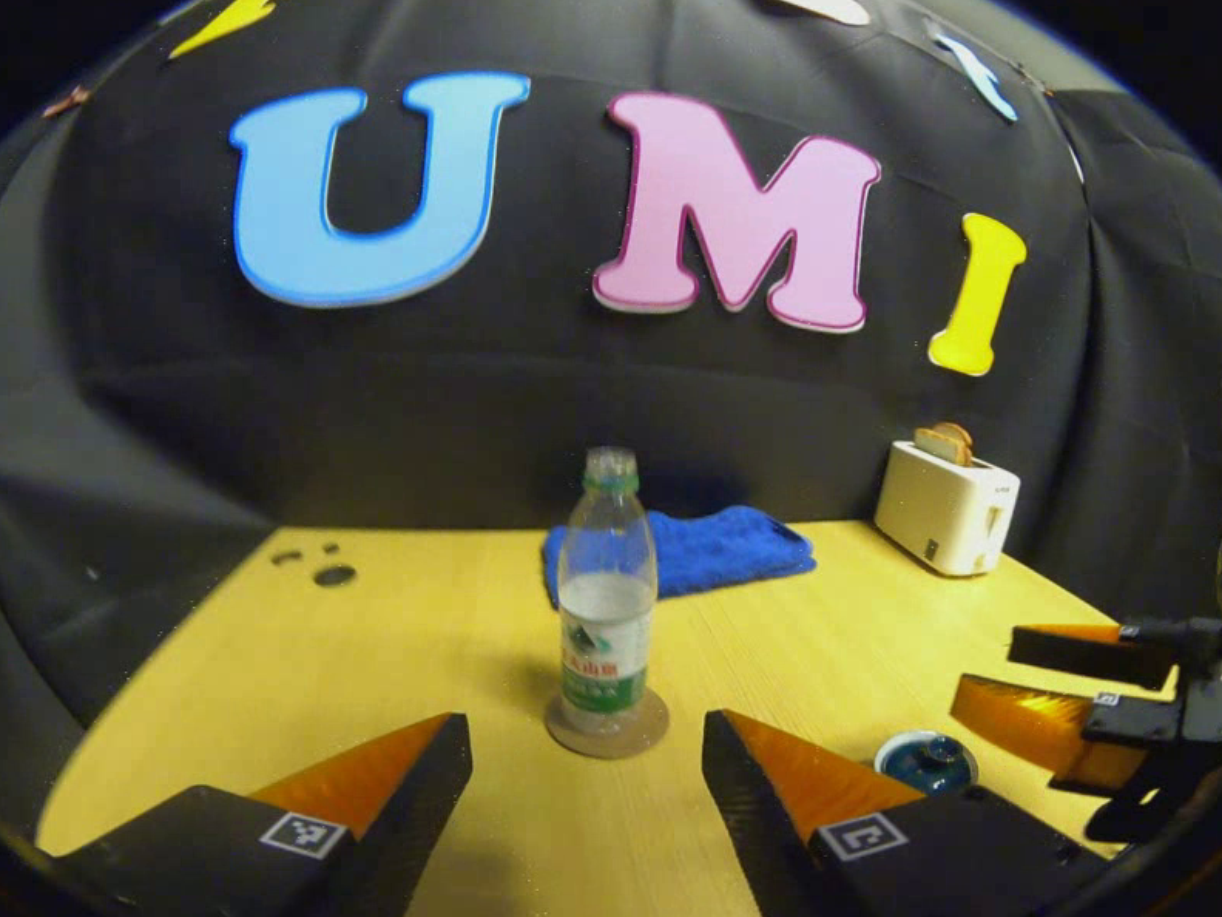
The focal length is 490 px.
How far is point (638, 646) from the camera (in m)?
0.311
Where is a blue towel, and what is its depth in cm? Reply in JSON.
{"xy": [730, 547], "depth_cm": 64.1}
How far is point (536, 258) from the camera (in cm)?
47.5
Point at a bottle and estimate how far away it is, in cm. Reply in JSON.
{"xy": [607, 567], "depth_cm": 28.3}
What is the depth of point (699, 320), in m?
0.535
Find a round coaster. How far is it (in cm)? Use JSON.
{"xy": [641, 729], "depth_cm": 35.9}
